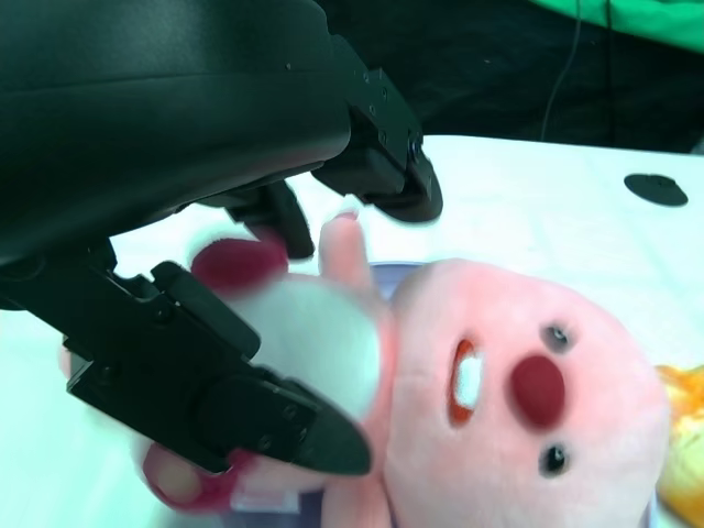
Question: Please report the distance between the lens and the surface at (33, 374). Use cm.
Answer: Depth: 22.7 cm.

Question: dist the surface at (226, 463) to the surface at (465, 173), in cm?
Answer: Roughly 37.7 cm.

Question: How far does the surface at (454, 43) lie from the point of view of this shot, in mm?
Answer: It's roughly 652 mm from the lens.

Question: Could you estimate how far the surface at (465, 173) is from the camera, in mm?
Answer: Roughly 417 mm.

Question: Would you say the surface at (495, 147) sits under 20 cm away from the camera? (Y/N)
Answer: N

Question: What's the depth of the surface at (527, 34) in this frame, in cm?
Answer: Depth: 63.8 cm.

